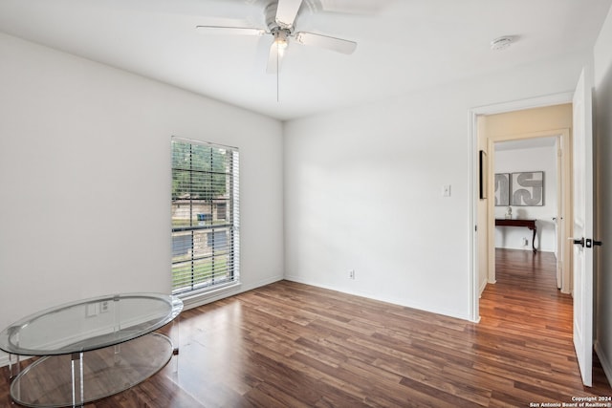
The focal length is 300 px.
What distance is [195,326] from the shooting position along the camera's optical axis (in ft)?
9.52

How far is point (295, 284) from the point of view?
14.4 ft

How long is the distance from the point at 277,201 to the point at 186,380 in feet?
9.35

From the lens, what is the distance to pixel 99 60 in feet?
8.57

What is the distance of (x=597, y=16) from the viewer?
1.99 m

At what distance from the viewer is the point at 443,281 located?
3.20 m

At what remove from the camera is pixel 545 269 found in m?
5.01

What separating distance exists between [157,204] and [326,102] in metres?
2.33

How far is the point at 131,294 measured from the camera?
2520 mm

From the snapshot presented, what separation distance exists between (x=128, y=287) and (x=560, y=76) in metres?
4.38

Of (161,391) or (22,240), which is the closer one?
(161,391)

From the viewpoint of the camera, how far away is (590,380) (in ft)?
6.19

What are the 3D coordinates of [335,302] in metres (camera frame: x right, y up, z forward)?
(0.35, -1.19, 3.58)

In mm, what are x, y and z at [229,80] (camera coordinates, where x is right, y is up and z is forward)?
(-787, 1277, 3062)

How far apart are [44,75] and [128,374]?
2.39 meters

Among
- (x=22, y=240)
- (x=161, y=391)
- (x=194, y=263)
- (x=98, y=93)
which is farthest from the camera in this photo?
(x=194, y=263)

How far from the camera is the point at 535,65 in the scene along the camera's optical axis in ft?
8.78

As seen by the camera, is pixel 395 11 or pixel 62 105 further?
pixel 62 105

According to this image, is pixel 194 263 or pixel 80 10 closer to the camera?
pixel 80 10

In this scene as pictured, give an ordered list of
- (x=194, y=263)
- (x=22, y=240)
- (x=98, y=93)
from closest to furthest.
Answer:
(x=22, y=240) → (x=98, y=93) → (x=194, y=263)

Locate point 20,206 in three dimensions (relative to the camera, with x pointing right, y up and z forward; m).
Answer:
(-2.17, -0.02, 2.25)

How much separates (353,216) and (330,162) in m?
0.82

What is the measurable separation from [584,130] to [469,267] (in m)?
1.56
